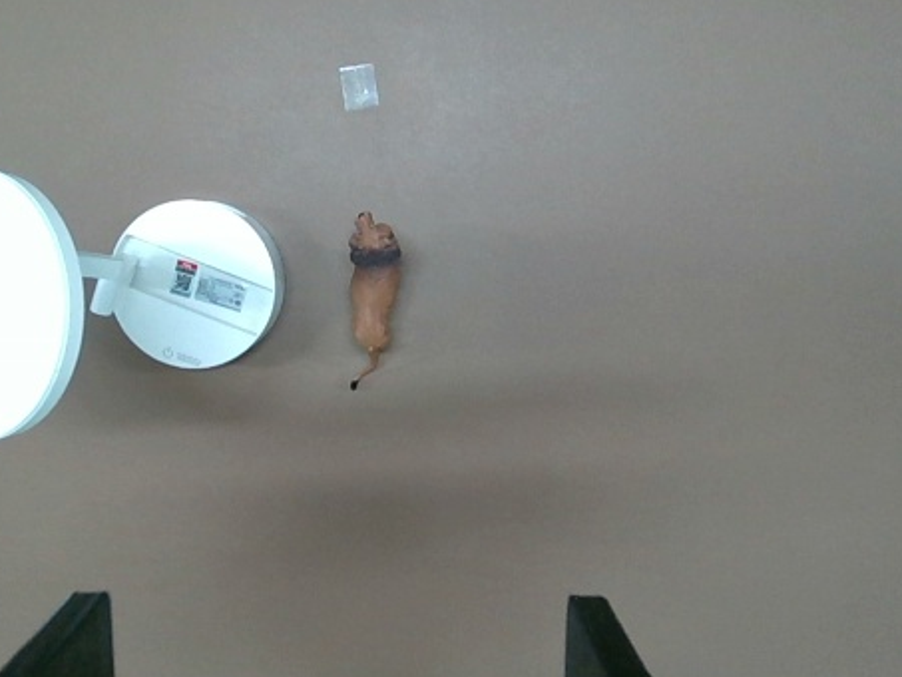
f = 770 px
Operator: vertical offset, wrist-cam image, gripper line to the lion statue @ x=375, y=285
[cm]
Robot: up by 5.5 cm
Operator: Tell me how much farther the gripper must advance to line up with the lion statue @ x=375, y=285. [cm]
Robot: about 35.0 cm
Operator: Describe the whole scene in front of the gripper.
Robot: A brown animal figurine with a dark band around its neck and a dark-tipped tail lies on a plain grayish-brown surface. To its left is a white device with a round base and another round white part joined by an arm, and a small clear or silvery square sits above the figurine. Two dark gripper fingers show at the bottom edge.
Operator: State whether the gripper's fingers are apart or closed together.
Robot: The gripper's fingers are spread apart.
